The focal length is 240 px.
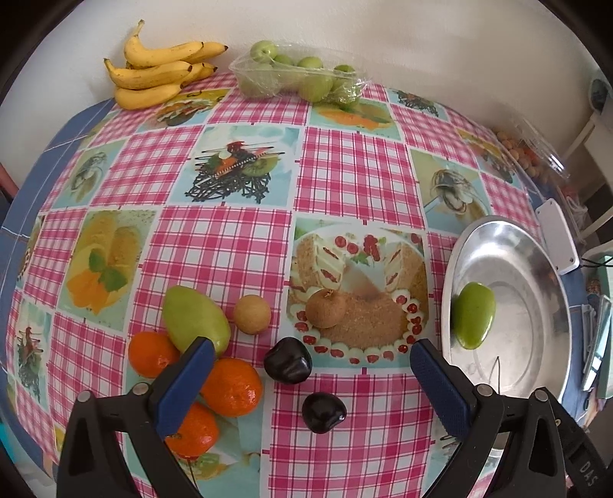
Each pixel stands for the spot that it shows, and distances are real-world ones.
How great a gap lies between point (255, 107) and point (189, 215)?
18.0cm

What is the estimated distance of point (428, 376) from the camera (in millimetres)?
87

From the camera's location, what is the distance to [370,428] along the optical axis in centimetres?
13.5

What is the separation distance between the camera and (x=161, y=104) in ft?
0.842

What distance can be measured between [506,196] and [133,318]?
465 mm

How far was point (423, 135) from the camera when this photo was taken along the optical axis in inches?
10.10

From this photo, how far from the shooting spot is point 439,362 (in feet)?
0.269

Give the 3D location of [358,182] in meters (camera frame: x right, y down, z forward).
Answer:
(0.046, -0.084, 0.213)

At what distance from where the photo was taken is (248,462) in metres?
0.118

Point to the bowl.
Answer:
(535,268)

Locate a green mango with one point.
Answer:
[194, 319]

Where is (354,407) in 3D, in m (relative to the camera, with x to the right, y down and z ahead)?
(0.031, 0.096, 0.142)

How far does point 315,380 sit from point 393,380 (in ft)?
0.189

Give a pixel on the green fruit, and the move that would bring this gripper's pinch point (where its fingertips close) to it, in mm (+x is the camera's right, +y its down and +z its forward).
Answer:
(474, 315), offset (126, 0, 16)

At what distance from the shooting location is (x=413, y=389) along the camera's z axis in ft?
0.485

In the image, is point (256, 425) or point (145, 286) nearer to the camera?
point (256, 425)

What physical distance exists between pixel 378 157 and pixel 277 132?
0.377ft

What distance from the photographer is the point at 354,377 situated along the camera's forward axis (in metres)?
0.150
